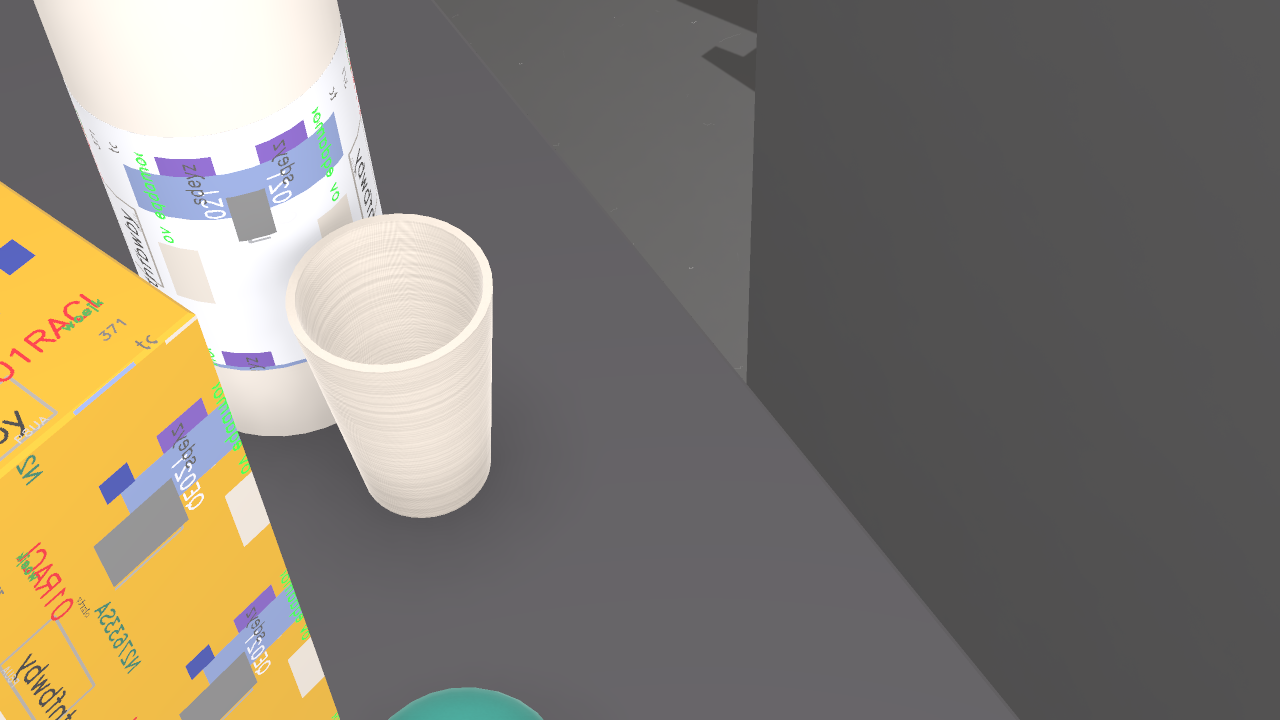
Input: Let me know the depth of the cup seen at (394, 318). Round it. Reply in plain English.
Output: Along the camera's viewing axis, the cup seen at (394, 318) is 62 cm out.
Input: Is the spot at (1064, 322) or the spot at (391, 252) the nearer one? Reply in plain English.
Output: Between the spot at (391, 252) and the spot at (1064, 322), the nearer to the camera turns out to be the spot at (391, 252).
Input: Tell me the distance from the camera to the spot at (709, 159). Round it. Reply in plain English.
Output: The range from the camera to the spot at (709, 159) is 191 cm.
Input: Now find how far the spot at (402, 507) is from the cup seen at (394, 318). Round it. Reply in plain English.
Output: In the real scene, the cup seen at (394, 318) and the spot at (402, 507) are separated by 7 cm, point to point.
